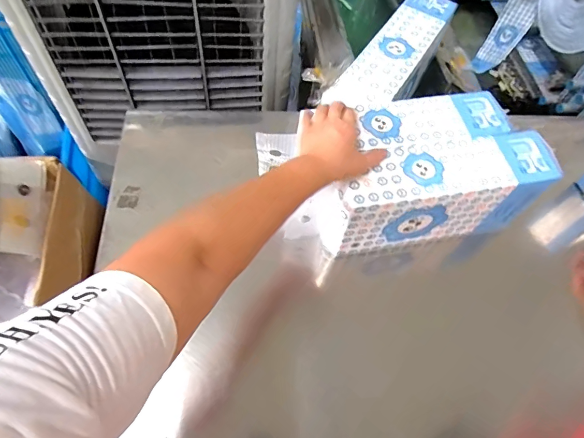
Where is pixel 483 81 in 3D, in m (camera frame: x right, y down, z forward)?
(0.876, -0.627, 1.883)

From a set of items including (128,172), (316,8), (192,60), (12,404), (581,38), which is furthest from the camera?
(581,38)

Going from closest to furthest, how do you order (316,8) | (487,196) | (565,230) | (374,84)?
1. (487,196)
2. (374,84)
3. (565,230)
4. (316,8)

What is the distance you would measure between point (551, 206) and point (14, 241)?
3.160ft

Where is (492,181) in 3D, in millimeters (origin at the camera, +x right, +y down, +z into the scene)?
(279, -51, 571)

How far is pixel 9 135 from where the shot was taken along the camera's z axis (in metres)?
1.63

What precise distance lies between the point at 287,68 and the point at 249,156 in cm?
31.9

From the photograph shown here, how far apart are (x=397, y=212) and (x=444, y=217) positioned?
99mm

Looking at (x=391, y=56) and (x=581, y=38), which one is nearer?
(x=391, y=56)

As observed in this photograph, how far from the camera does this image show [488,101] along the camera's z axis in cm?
64.9

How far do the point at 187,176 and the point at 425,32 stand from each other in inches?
19.60

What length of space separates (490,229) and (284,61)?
581mm

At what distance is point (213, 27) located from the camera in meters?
0.86

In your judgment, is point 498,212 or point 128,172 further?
point 128,172

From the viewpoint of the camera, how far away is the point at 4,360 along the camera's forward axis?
0.20 metres

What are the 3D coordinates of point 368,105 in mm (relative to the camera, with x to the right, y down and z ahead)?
(119, -176, 633)

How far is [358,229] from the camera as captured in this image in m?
0.60

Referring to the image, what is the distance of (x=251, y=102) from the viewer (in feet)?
3.35

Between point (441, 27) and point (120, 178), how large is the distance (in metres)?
0.64

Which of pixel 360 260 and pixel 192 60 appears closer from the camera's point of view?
pixel 360 260

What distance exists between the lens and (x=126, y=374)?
0.790ft

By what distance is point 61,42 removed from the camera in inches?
33.83

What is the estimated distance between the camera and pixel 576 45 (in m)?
1.59
